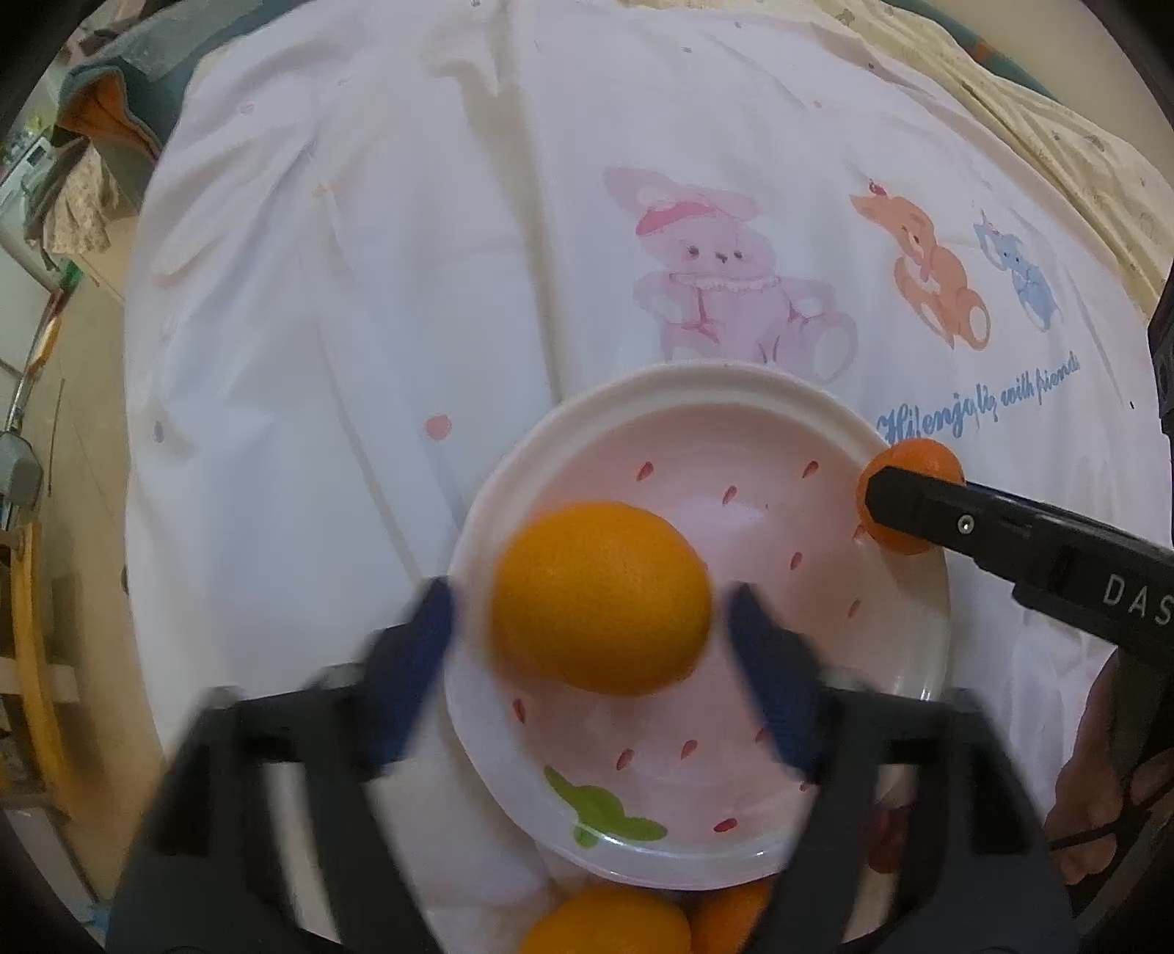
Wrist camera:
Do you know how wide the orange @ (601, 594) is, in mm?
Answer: 61
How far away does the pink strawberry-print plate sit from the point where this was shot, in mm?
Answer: 135
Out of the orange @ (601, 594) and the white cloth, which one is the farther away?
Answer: white cloth
